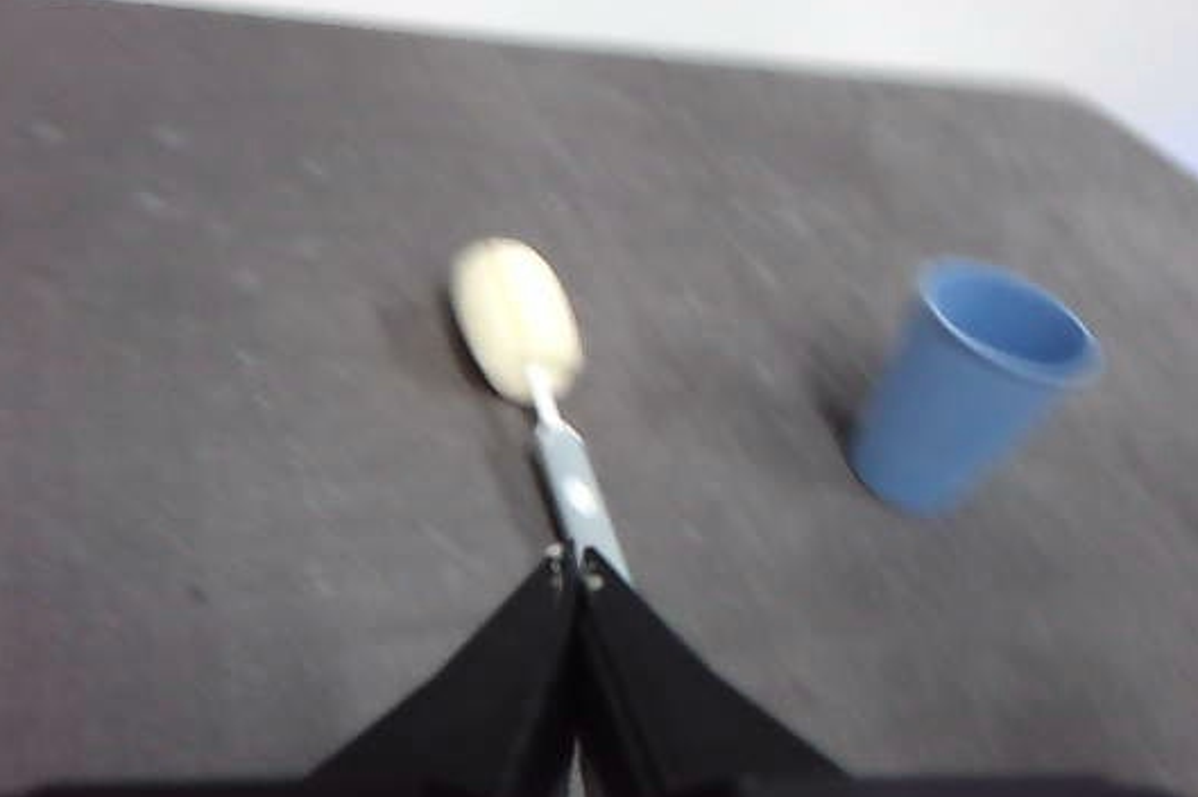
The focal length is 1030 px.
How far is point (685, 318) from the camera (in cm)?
59.3
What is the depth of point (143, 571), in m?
0.372
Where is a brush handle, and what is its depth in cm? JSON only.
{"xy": [574, 476], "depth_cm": 43.8}
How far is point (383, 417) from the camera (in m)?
0.465
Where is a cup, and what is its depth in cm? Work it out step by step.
Location: (965, 386)
Endpoints: (857, 473), (1041, 289)
Size in pixels = sqrt((1041 - 857)**2 + (473 - 289)**2) = 260 px
Real size ~ 12.3 cm
Distance from the camera = focal length * real size / size in pixels = 1030 * 12.3 / 260 = 48.7 cm
